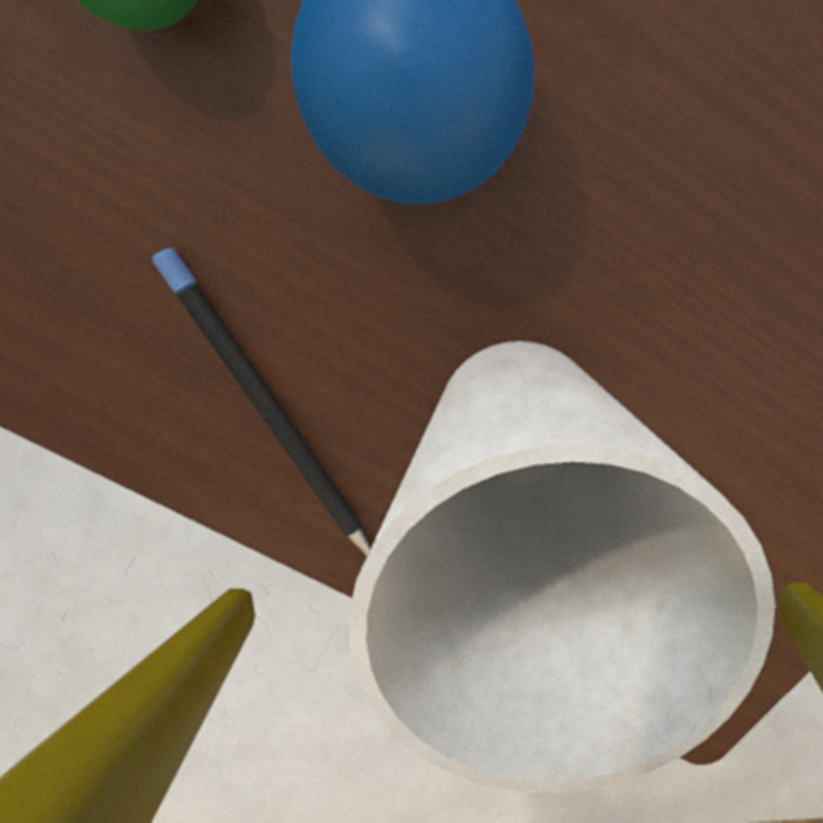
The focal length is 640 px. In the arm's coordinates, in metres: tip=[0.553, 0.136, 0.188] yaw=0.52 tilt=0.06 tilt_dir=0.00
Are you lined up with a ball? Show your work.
Ball: pixel (413, 90)
Where the gripper would land: (494, 426)
Offset right in the picture: about -0.015 m
Offset up in the picture: about 0.094 m
Picture right, in the arm's axes = (cos(yaw), sin(yaw)) = (cos(0.52), sin(0.52)) = (0.868, 0.497)
Picture up, in the arm's axes = (-sin(yaw), cos(yaw)) = (-0.497, 0.868)
Move = offset right * picture right + offset up * picture up = -0.015 * (0.868, 0.497) + 0.094 * (-0.497, 0.868) = (-0.060, 0.074) m
Target = tip + move = (0.553, 0.136) + (-0.060, 0.074) = (0.493, 0.210) m
Distance to move = sqrt((-0.060)^2 + 0.074^2) = 0.095 m
Lined up (within 0.02 m)? 0.095 >= 0.02, so no
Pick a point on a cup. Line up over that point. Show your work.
Cup: pixel (555, 587)
Where the gripper would land: (494, 426)
Offset right in the picture: about 0.014 m
Offset up in the picture: about -0.026 m
Picture right, in the arm's axes = (cos(yaw), sin(yaw)) = (cos(0.52), sin(0.52)) = (0.868, 0.497)
Picture up, in the arm's axes = (-sin(yaw), cos(yaw)) = (-0.497, 0.868)
Move = offset right * picture right + offset up * picture up = 0.014 * (0.868, 0.497) + (-0.026) * (-0.497, 0.868) = (0.025, -0.016) m
Target = tip + move = (0.553, 0.136) + (0.025, -0.016) = (0.578, 0.120) m
Distance to move = sqrt(0.025^2 + (-0.016)^2) = 0.030 m
Lined up before the move (within 0.02 m)? 0.030 >= 0.02, so no
